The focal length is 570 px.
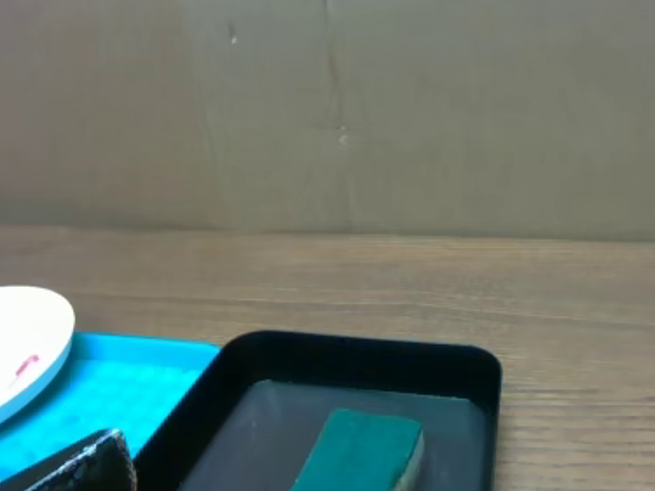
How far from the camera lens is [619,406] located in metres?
0.35

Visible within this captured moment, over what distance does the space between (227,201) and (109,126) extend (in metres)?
0.16

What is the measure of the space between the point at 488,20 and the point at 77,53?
0.45 meters

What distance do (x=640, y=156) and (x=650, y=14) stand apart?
0.430 ft

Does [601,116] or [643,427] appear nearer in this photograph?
[643,427]

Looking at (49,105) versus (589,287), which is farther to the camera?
(49,105)

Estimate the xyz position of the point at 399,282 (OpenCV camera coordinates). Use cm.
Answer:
(7.0, 3.5, 54.0)

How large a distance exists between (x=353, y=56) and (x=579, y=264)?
1.002 ft

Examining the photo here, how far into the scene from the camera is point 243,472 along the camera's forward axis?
0.34 meters

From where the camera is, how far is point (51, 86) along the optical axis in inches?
27.52

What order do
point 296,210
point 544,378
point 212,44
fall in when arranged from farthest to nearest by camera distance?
1. point 296,210
2. point 212,44
3. point 544,378

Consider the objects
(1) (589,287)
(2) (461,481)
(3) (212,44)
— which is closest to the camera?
(2) (461,481)

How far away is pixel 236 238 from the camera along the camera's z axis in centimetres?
68.5

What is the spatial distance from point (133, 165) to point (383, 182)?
1.006 feet

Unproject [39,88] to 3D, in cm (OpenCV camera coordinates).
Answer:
(-33.1, -18.3, 70.6)

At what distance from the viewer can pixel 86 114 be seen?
0.70 m

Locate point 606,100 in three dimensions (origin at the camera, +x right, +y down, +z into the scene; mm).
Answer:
(267, -139, 512)

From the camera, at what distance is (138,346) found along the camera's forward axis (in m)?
0.46

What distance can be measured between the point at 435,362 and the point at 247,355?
0.13 m

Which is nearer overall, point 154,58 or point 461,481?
point 461,481

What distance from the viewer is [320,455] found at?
307mm

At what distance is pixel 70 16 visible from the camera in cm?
64.8

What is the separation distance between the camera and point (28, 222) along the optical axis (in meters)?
0.81
